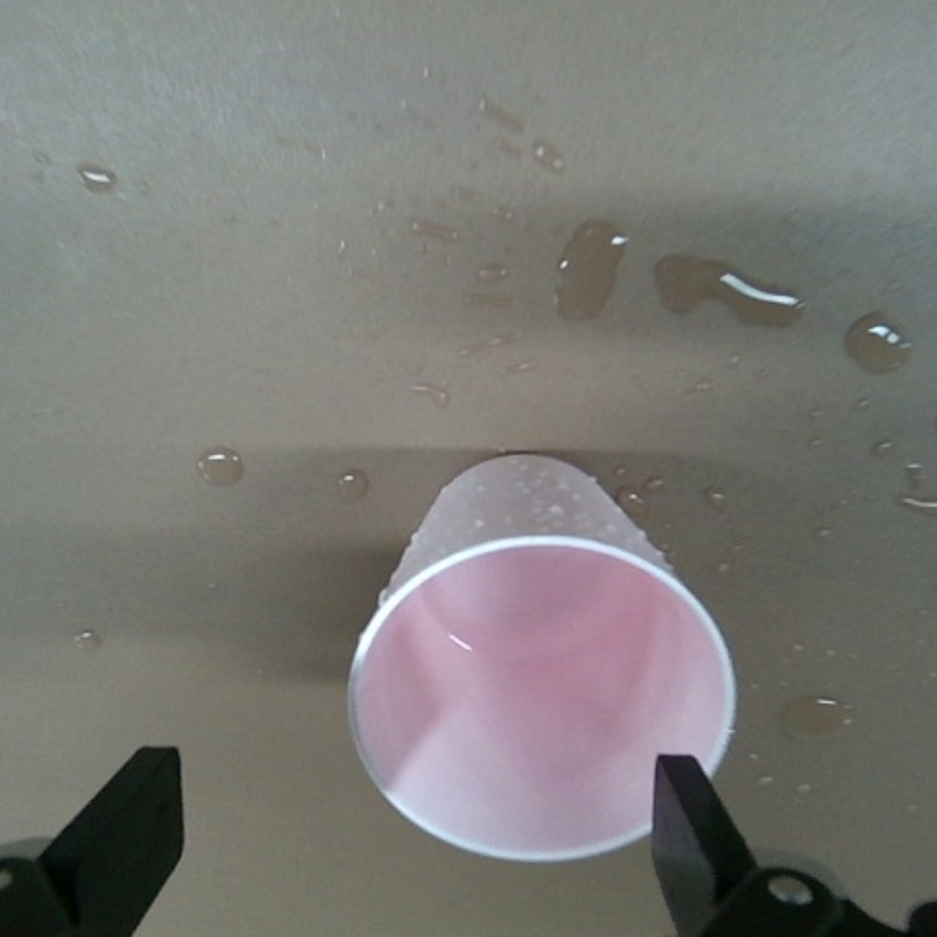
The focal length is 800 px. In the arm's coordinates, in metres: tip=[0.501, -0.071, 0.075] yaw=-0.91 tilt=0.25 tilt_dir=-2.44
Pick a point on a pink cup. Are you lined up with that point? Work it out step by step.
Pink cup: at (460, 724)
Where the gripper would land: (424, 716)
Offset right in the image ≈ 0.008 m
Offset up in the image ≈ -0.009 m
Image right, in the arm's axes = (cos(yaw), sin(yaw)) = (cos(-0.91), sin(-0.91)) = (0.614, -0.790)
Image up, in the arm's axes = (-sin(yaw), cos(yaw)) = (0.790, 0.614)
Move = offset right * image right + offset up * image up = 0.008 * (0.614, -0.790) + (-0.009) * (0.790, 0.614) = (-0.002, -0.012) m
Goal = tip + move = (0.501, -0.071) + (-0.002, -0.012) = (0.499, -0.083) m
Distance to move = sqrt((-0.002)^2 + (-0.012)^2) = 0.012 m
Lined up (within 0.02 m)? 0.012 < 0.02, so yes
